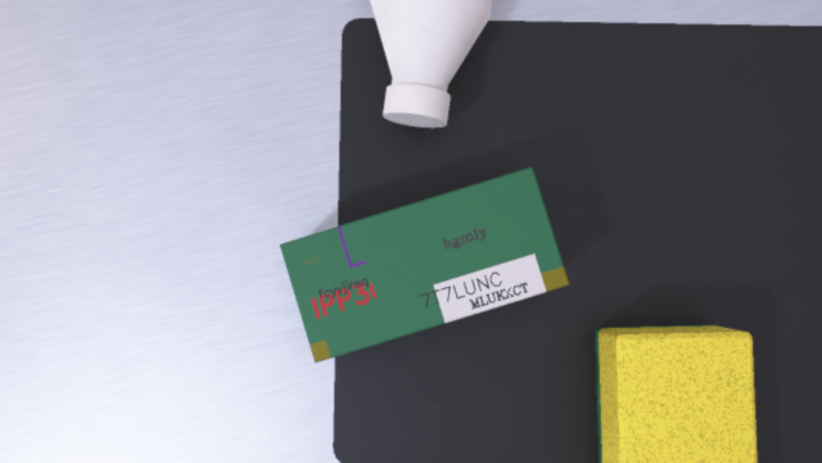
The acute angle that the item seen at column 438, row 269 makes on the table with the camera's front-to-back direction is 72°.
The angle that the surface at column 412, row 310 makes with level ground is 0°.
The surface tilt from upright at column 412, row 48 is 61°.
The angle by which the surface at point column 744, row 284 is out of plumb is 90°.
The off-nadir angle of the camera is 2°.
